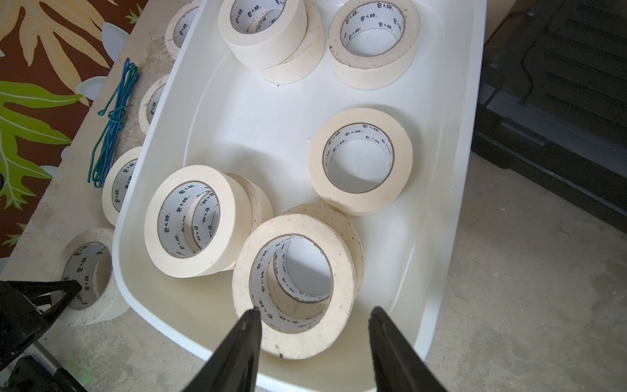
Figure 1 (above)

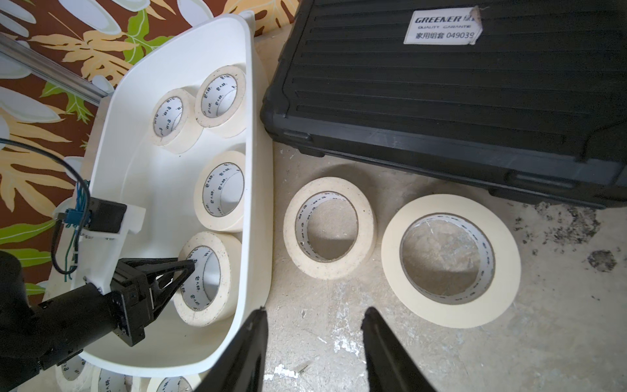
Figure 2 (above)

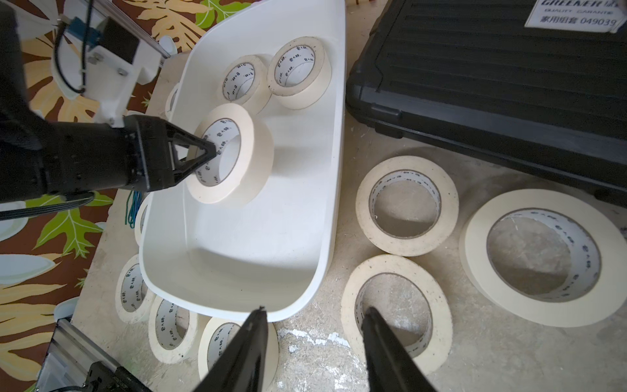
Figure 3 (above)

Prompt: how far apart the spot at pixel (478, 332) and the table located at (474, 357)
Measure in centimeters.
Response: 2.3

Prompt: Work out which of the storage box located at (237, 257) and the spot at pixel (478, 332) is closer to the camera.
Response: spot at pixel (478, 332)

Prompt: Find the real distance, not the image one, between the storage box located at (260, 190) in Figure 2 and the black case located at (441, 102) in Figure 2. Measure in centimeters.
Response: 21.0

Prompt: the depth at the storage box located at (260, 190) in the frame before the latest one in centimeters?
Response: 27.0

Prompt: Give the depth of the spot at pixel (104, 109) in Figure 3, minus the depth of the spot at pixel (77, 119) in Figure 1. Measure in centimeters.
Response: -27.2

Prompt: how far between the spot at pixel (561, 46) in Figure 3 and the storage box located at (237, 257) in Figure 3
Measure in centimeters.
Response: 46.1

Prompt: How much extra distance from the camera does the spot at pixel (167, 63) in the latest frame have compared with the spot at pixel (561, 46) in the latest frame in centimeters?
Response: 45.2

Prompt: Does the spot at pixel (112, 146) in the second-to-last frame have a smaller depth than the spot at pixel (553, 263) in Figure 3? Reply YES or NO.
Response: NO

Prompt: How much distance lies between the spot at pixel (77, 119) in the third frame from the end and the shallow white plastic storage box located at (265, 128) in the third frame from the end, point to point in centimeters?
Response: 46.3

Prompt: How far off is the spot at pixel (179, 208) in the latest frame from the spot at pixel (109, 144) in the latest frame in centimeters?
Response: 23.1

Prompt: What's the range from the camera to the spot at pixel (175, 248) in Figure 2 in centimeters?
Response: 39.3

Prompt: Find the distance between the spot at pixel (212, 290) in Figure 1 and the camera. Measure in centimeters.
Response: 27.5

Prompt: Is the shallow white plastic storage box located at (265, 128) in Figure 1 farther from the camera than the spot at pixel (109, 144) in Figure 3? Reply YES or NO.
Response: YES

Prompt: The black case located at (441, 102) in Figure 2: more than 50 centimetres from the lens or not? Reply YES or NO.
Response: NO

